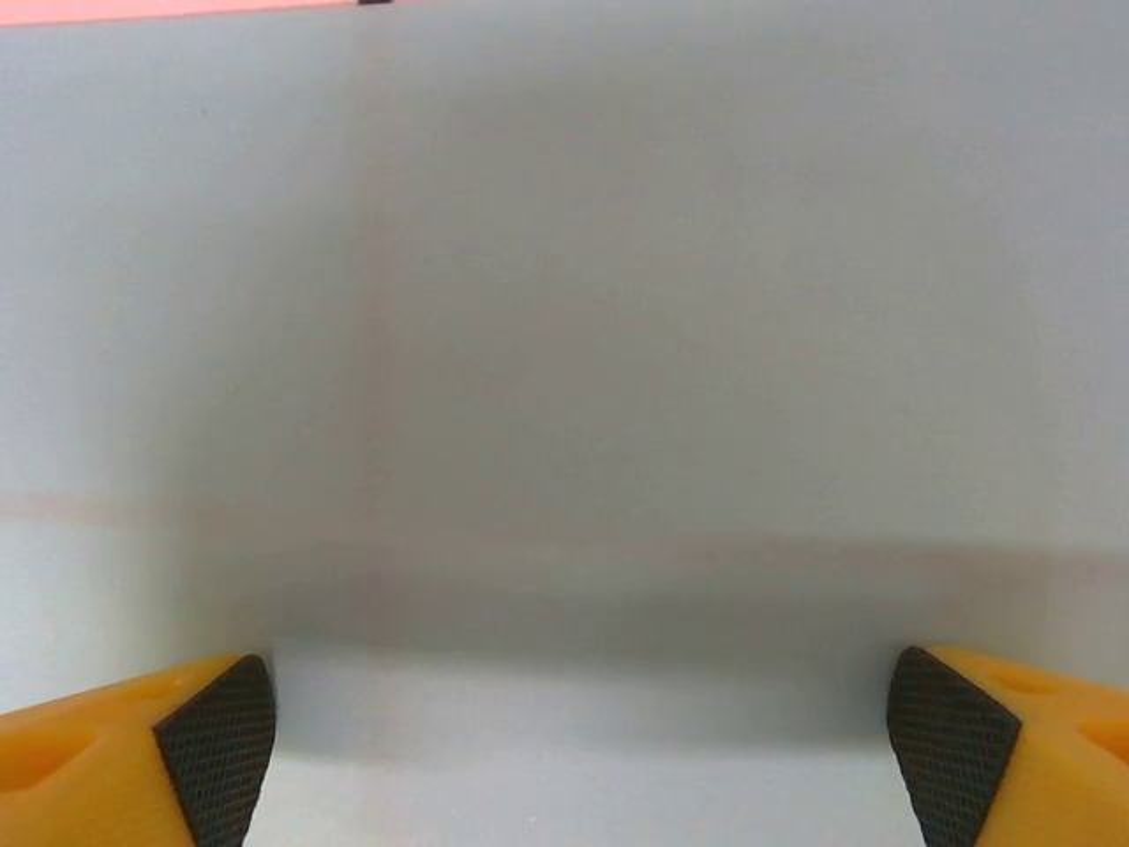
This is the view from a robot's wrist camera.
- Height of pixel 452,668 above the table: 0.0 centimetres
